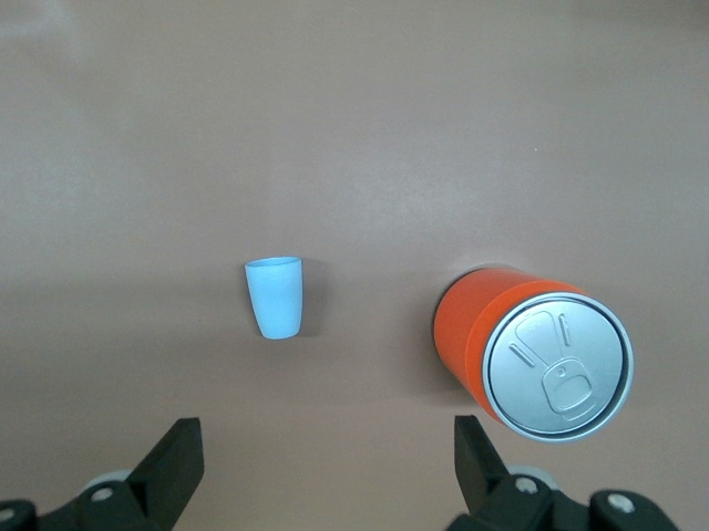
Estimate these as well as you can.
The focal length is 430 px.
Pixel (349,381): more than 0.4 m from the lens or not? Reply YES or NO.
YES.

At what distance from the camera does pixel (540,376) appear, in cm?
45.3 cm.

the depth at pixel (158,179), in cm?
61.7 cm.

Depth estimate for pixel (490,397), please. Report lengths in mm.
452 mm.

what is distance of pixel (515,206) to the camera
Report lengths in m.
0.636 m.

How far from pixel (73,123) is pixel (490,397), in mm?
662 mm.

